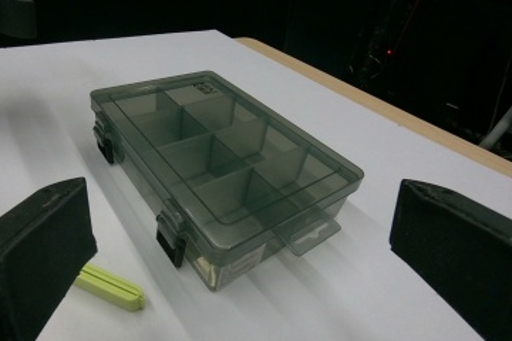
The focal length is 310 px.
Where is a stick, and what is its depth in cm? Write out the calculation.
Position in the image: (111, 284)
Endpoints: (105, 300), (117, 276)
Apparent size = sqrt((117 - 105)^2 + (300 - 276)^2) = 27 px
Real size: about 1.5 cm
Distance from the camera = focal length * real size / apparent size = 310 * 1.5 / 27 = 17.2 cm
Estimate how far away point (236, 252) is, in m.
0.16
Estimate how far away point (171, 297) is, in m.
0.18
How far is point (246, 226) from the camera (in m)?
0.17
